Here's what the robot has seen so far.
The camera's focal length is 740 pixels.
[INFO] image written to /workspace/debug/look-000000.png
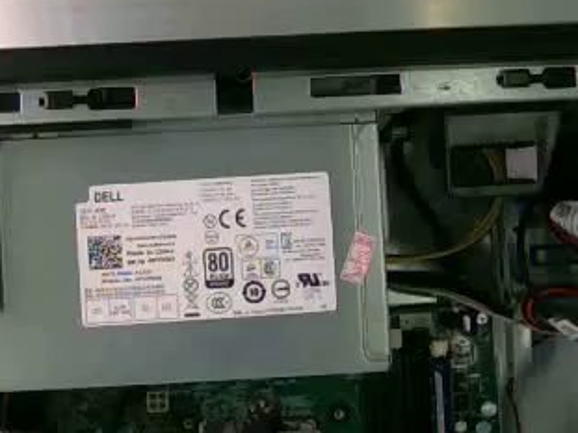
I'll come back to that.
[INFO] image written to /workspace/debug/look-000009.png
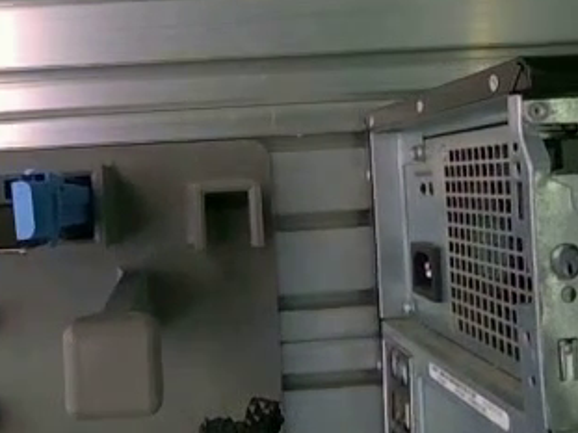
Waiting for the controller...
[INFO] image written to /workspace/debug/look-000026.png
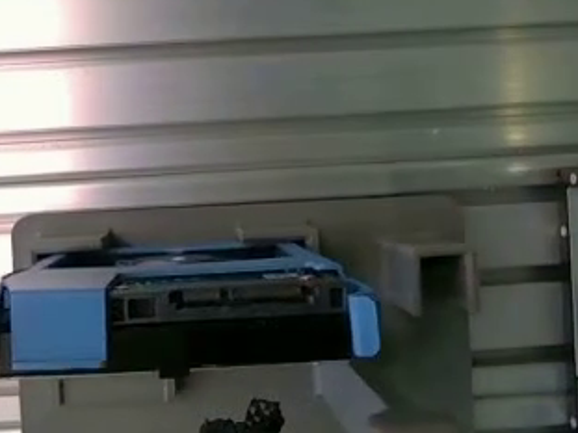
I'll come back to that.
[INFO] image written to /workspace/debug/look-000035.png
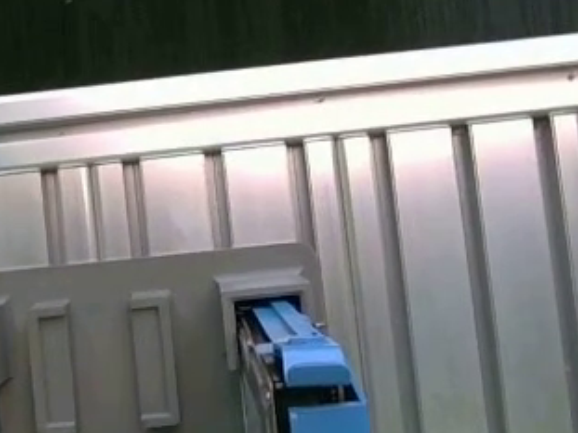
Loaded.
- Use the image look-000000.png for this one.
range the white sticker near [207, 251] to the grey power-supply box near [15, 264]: 0.058 meters
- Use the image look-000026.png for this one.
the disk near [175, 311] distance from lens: 0.204 meters
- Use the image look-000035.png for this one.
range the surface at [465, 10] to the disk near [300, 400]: 1.056 meters
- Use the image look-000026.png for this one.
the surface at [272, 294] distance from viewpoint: 0.209 meters
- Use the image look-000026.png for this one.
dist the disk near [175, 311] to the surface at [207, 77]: 0.176 meters
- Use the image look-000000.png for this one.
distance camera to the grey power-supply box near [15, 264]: 0.213 meters
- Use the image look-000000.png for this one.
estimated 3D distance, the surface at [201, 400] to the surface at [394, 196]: 0.141 meters
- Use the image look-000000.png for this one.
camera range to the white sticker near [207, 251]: 0.222 meters
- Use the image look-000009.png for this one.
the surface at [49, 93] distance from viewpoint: 0.351 meters
